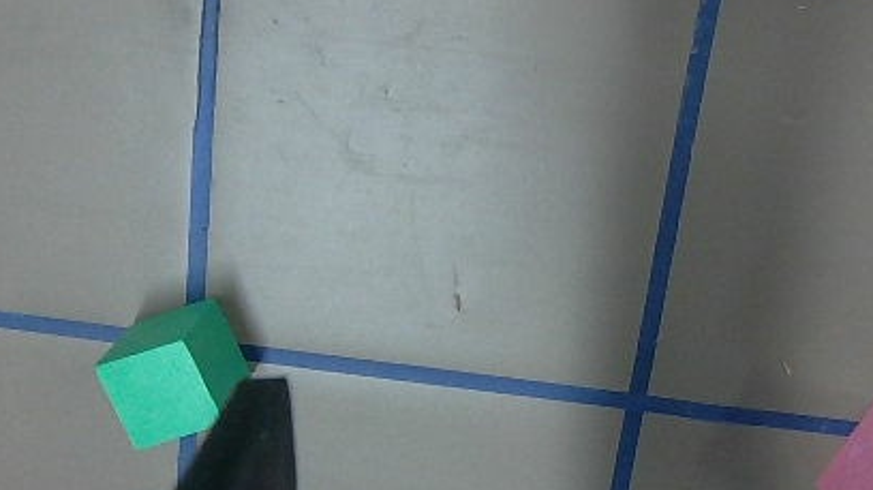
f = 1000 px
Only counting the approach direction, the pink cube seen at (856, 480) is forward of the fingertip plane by 0.323 metres.
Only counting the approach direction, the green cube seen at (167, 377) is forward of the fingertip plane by 0.302 metres.
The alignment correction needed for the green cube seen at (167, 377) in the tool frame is 0.190 metres left and 0.137 metres down.
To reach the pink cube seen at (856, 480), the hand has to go right.
